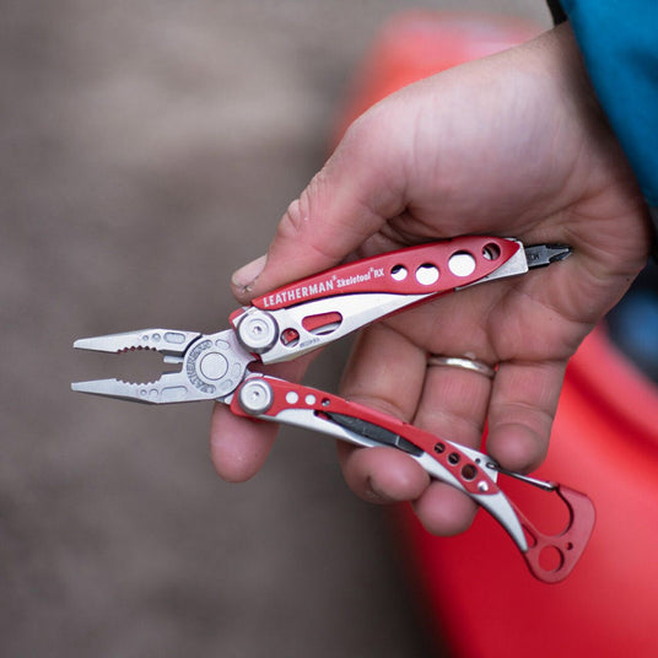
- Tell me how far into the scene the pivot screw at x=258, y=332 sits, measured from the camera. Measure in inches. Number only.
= 12.2
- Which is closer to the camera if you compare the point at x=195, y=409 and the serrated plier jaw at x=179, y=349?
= serrated plier jaw at x=179, y=349
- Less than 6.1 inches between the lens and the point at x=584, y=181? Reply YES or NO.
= NO
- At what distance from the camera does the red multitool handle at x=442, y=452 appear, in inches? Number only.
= 12.3
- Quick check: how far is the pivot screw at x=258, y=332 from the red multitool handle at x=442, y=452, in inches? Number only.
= 2.3
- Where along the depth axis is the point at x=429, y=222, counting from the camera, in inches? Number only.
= 12.7
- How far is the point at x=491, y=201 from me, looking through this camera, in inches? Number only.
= 12.5
